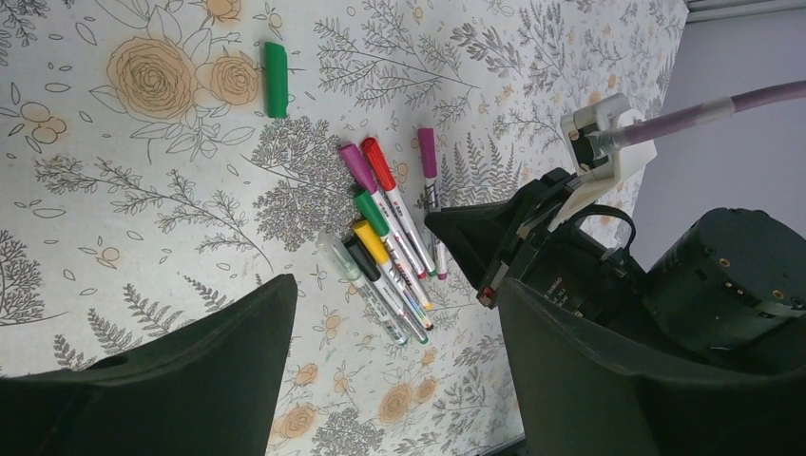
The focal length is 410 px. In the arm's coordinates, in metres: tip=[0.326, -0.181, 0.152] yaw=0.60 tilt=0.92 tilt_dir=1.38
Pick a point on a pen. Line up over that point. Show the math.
Pen: pixel (331, 247)
Where the gripper would land: (240, 216)
Offset right in the image ≈ 0.060 m
Offset up in the image ≈ -0.031 m
Image right, in the arm's axes = (cos(yaw), sin(yaw)) = (cos(0.60), sin(0.60)) = (0.825, 0.565)
Image up, in the arm's axes = (-sin(yaw), cos(yaw)) = (-0.565, 0.825)
Move = offset right × image right + offset up × image up = 0.060 × (0.825, 0.565) + (-0.031) × (-0.565, 0.825) = (0.067, 0.008) m
Goal = tip + move = (0.326, -0.181) + (0.067, 0.008) = (0.393, -0.173) m
Distance to move = √(0.067² + 0.008²) = 0.067 m
Lined up already (within 0.02 m)? 0.067 ≥ 0.02, so no
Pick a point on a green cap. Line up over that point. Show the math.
Green cap: pixel (365, 203)
Where the gripper would land: (240, 216)
Offset right in the image ≈ 0.086 m
Offset up in the image ≈ -0.002 m
Image right, in the arm's axes = (cos(yaw), sin(yaw)) = (cos(0.60), sin(0.60)) = (0.825, 0.565)
Image up, in the arm's axes = (-sin(yaw), cos(yaw)) = (-0.565, 0.825)
Move = offset right × image right + offset up × image up = 0.086 × (0.825, 0.565) + (-0.002) × (-0.565, 0.825) = (0.072, 0.047) m
Goal = tip + move = (0.326, -0.181) + (0.072, 0.047) = (0.398, -0.134) m
Distance to move = √(0.072² + 0.047²) = 0.086 m
Lined up already (within 0.02 m)? 0.086 ≥ 0.02, so no
